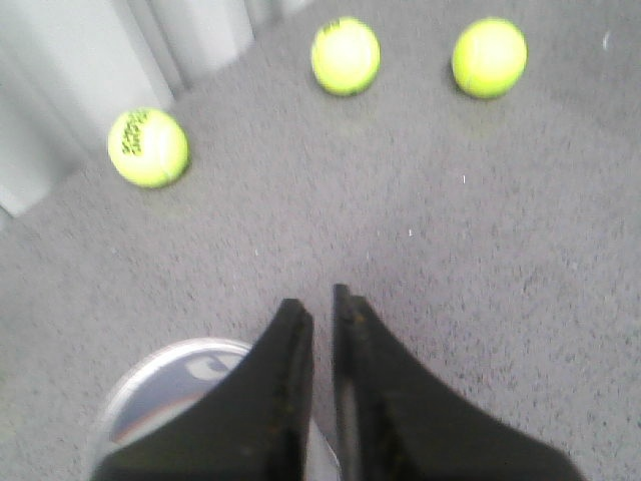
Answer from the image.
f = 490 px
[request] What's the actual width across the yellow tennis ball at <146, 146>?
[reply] Roughly 7.3 cm
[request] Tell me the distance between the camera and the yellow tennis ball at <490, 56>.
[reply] Roughly 45.1 cm
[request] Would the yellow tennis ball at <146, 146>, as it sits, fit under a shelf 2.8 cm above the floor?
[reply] No
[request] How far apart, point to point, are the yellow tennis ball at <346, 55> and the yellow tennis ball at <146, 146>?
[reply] Roughly 20.5 cm
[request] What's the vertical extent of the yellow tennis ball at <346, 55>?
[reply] Roughly 6.7 cm
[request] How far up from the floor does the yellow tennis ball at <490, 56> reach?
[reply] Roughly 6.6 cm
